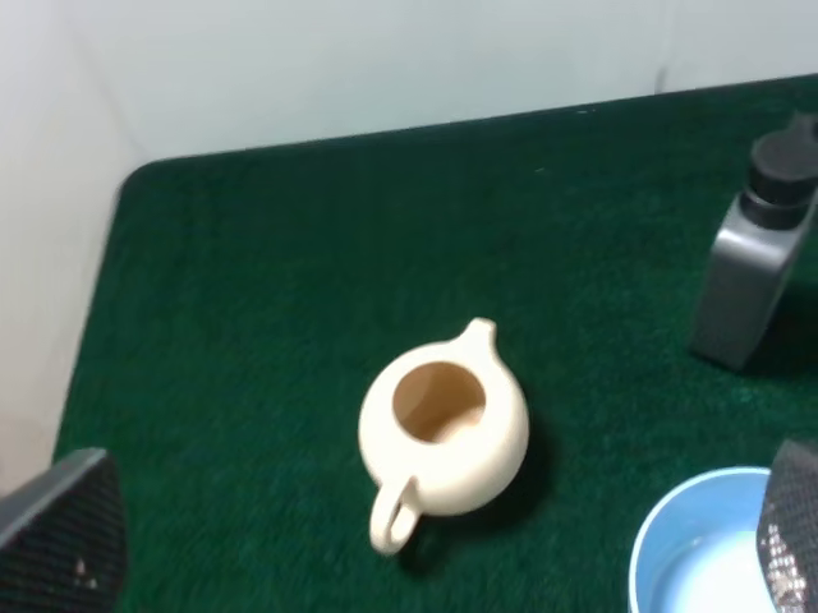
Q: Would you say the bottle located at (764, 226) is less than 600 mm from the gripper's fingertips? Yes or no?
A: yes
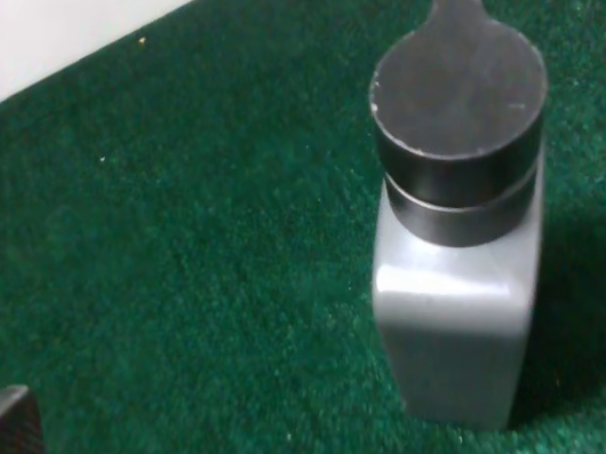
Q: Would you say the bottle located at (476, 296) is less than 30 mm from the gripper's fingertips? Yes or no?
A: no
